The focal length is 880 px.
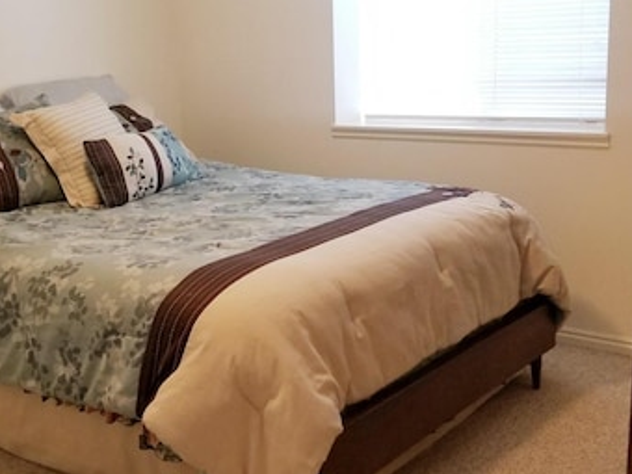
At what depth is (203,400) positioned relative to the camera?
70.4 inches

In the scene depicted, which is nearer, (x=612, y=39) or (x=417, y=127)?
(x=612, y=39)

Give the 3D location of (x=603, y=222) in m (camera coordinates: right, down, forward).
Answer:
(1.01, -0.05, 3.21)

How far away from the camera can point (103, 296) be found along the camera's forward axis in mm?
2087

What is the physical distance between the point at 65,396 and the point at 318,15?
7.09 feet

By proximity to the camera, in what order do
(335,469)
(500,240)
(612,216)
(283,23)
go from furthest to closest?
(283,23)
(612,216)
(500,240)
(335,469)

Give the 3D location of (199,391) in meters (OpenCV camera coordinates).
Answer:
(-0.24, 0.32, 1.79)

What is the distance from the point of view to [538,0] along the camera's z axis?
3359mm

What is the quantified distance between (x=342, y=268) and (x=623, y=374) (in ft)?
4.69

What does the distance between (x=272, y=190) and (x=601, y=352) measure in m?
1.33

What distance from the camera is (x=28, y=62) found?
3.53 m

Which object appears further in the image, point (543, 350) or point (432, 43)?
point (432, 43)

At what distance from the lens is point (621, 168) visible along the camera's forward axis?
3.13m

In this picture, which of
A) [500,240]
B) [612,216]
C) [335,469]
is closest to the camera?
[335,469]

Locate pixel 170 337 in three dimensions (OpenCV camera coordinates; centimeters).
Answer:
(-32, 22, 191)

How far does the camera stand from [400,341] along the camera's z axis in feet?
7.10

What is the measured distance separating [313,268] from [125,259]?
1.70 ft

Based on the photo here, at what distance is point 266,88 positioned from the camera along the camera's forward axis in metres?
3.99

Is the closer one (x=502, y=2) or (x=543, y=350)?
(x=543, y=350)

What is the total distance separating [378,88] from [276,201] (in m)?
1.20

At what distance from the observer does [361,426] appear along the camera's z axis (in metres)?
2.06

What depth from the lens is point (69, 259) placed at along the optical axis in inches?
89.6

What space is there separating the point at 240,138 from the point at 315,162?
0.44 m
